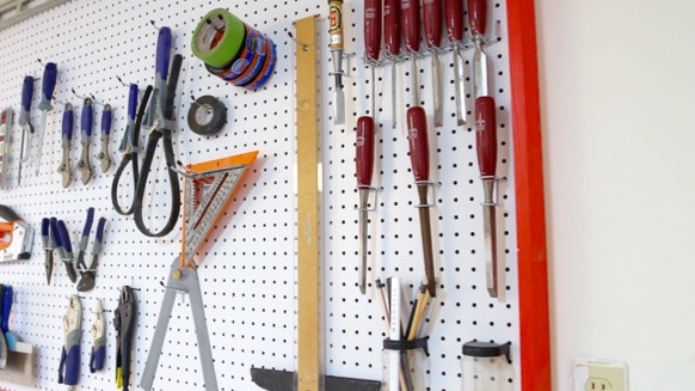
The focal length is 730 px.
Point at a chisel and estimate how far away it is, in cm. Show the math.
Location: (489, 182)
Edge pixels: (484, 96), (493, 294)
Size in the image = √((493 − 484)² + (294 − 96)²) = 198 px
Real size ≈ 28.2 cm
Distance = focal length × real size ÷ size in the image = 730 × 28.2 ÷ 198 = 104.0 cm
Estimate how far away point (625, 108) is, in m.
0.998
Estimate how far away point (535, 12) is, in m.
1.069
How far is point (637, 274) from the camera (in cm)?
97.3
